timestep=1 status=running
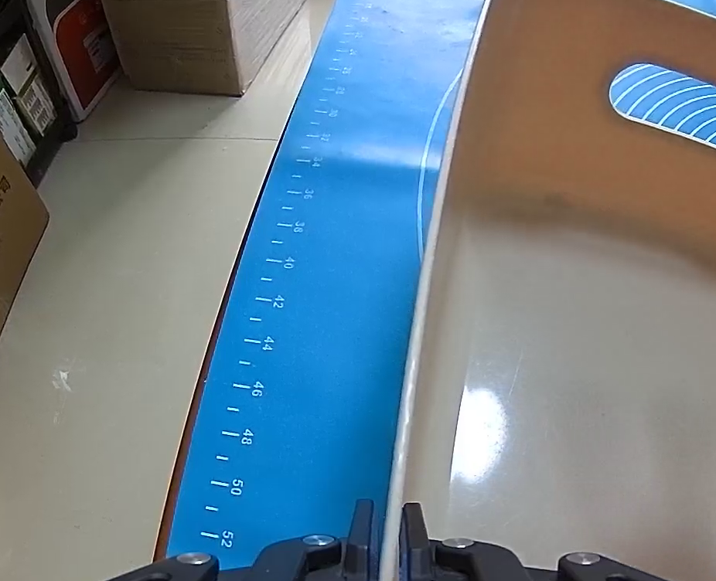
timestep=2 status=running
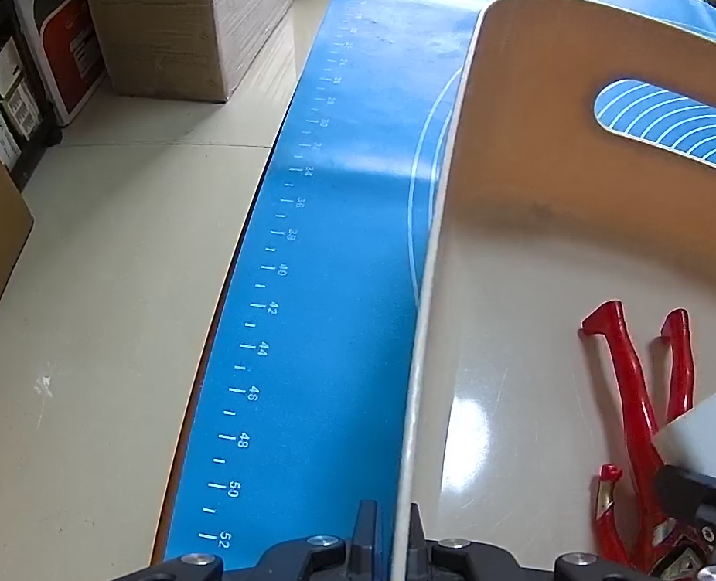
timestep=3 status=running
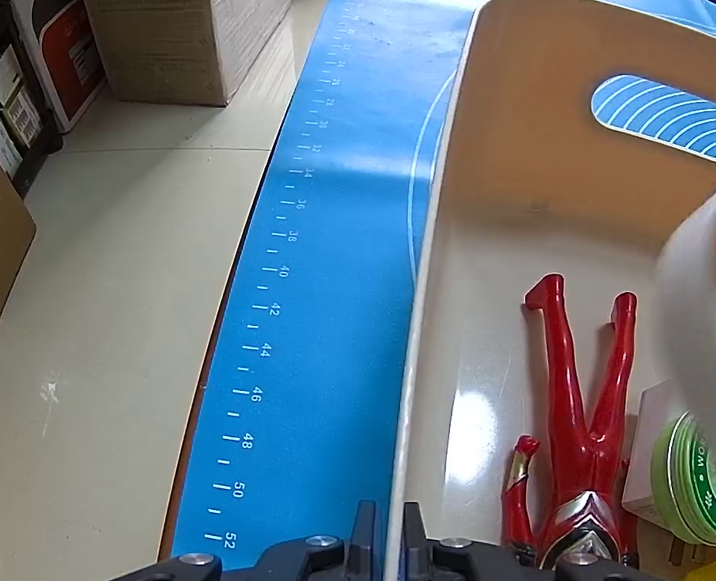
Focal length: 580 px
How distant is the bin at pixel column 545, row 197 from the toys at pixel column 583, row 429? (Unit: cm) About 11.9 cm, straight-line.
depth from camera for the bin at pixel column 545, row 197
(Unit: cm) It's roughly 26.7 cm from the lens.
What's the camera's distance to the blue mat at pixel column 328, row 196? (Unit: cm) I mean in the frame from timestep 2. Approximately 28.4 cm.
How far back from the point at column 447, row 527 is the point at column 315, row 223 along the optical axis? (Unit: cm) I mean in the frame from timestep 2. About 7.8 cm further away.
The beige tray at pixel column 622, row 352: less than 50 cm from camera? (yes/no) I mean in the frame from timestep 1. yes
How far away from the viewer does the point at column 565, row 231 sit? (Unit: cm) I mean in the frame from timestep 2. 27.0 cm from the camera.
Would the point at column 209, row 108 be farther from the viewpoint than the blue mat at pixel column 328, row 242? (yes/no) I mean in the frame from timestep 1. yes
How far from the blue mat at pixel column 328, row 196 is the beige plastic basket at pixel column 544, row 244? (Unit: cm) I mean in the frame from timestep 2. Estimated: 10.8 cm.
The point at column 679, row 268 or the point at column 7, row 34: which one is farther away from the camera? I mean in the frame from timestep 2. I'd go with the point at column 7, row 34.
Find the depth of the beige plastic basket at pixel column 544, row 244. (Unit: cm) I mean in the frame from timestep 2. Its depth is about 26.7 cm.
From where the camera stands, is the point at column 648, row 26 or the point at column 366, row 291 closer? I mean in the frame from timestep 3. The point at column 648, row 26 is nearer the lens.
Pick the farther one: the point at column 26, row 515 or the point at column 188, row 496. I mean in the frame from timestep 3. The more distant is the point at column 26, row 515.
